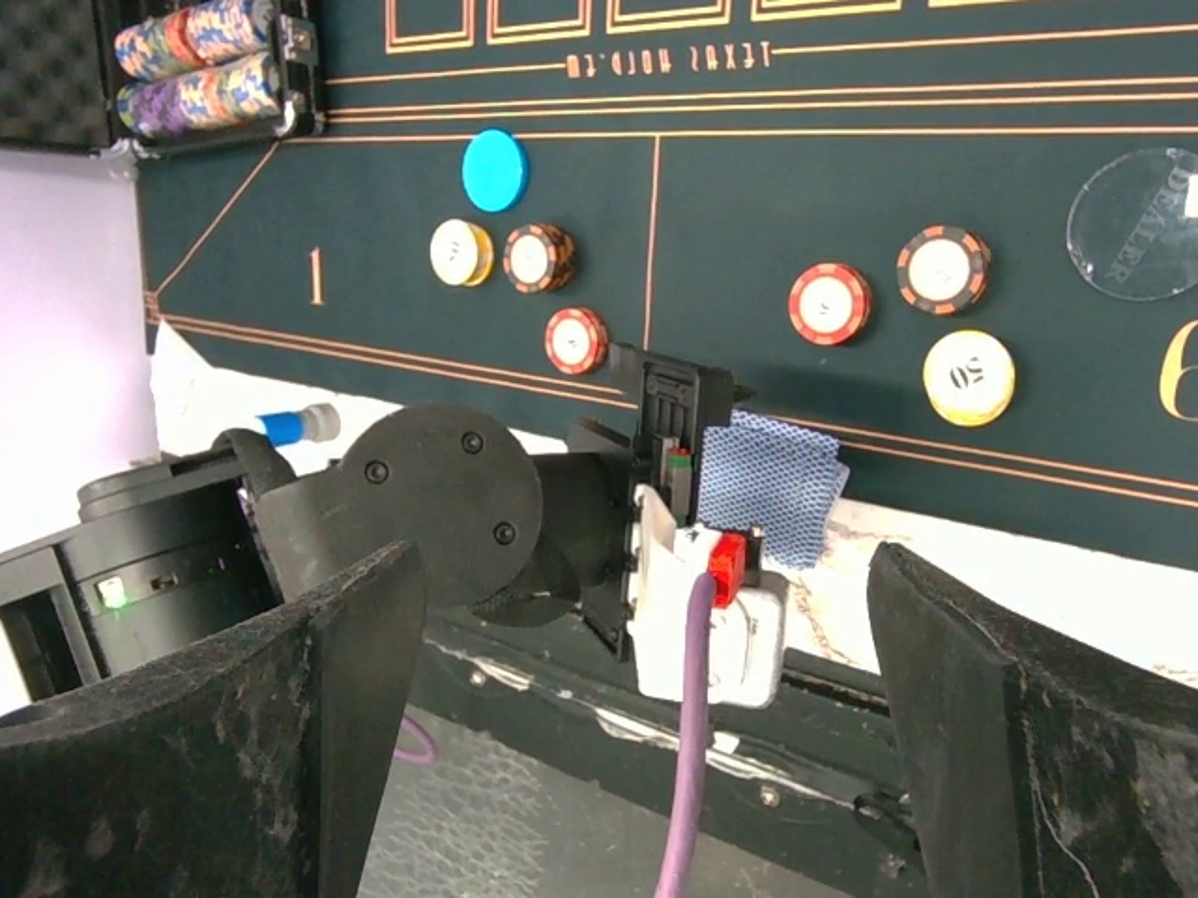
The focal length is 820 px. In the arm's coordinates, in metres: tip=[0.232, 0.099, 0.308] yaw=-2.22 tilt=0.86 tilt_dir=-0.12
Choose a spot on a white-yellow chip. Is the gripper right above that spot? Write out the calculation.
White-yellow chip: pixel (968, 369)
Spot straight below the gripper: (965, 411)
Offset right in the picture ≈ 0.000 m
Offset up in the picture ≈ 0.020 m
Picture right, in the arm's axes = (cos(yaw), sin(yaw)) = (cos(-2.22), sin(-2.22)) = (-0.605, -0.797)
Picture up, in the arm's axes = (-sin(yaw), cos(yaw)) = (0.797, -0.605)
Move = offset right * picture right + offset up * picture up = 0.000 * (-0.605, -0.797) + 0.020 * (0.797, -0.605) = (0.016, -0.012) m
Target = tip + move = (0.232, 0.099) + (0.016, -0.012) = (0.248, 0.087) m
Distance to move = sqrt(0.016^2 + (-0.012)^2) = 0.02000 m
Lined up (within 0.02 m)? 0.02000 >= 0.02, so no
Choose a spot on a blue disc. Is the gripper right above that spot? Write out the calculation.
Blue disc: pixel (495, 154)
Spot straight below the gripper: (965, 411)
Offset right in the picture ≈ -0.295 m
Offset up in the picture ≈ 0.150 m
Picture right, in the arm's axes = (cos(yaw), sin(yaw)) = (cos(-2.22), sin(-2.22)) = (-0.605, -0.797)
Picture up, in the arm's axes = (-sin(yaw), cos(yaw)) = (0.797, -0.605)
Move = offset right * picture right + offset up * picture up = -0.295 * (-0.605, -0.797) + 0.150 * (0.797, -0.605) = (0.298, 0.144) m
Target = tip + move = (0.232, 0.099) + (0.298, 0.144) = (0.530, 0.243) m
Distance to move = sqrt(0.298^2 + 0.144^2) = 0.331 m
Lined up (within 0.02 m)? 0.331 >= 0.02, so no
